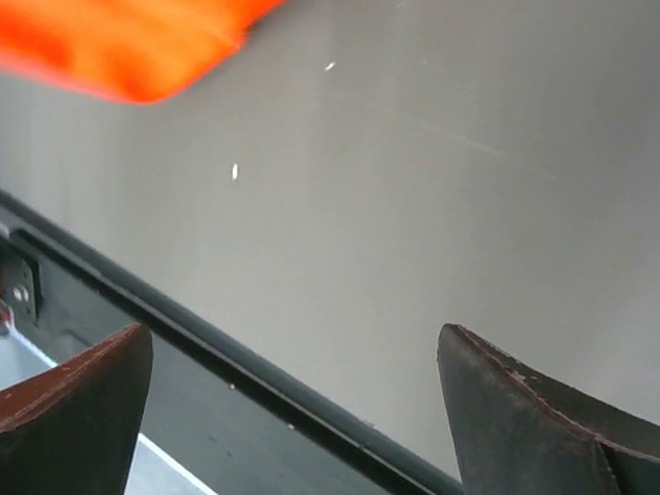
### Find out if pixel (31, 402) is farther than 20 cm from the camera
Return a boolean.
false

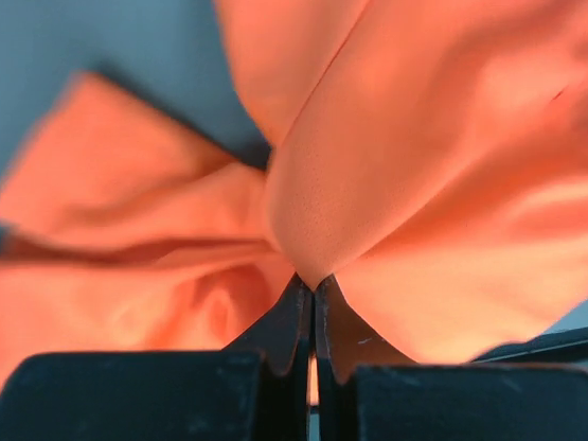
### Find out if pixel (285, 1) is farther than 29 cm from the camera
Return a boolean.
false

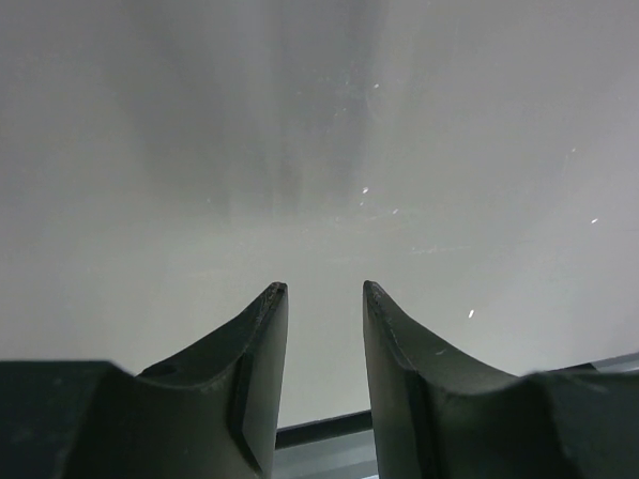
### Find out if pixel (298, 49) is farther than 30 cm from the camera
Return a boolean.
false

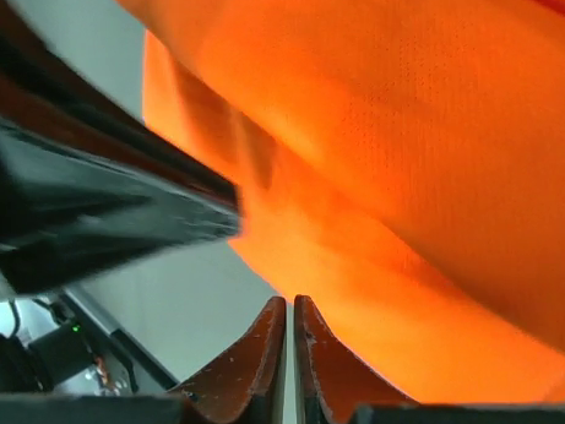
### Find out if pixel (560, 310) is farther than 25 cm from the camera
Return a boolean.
false

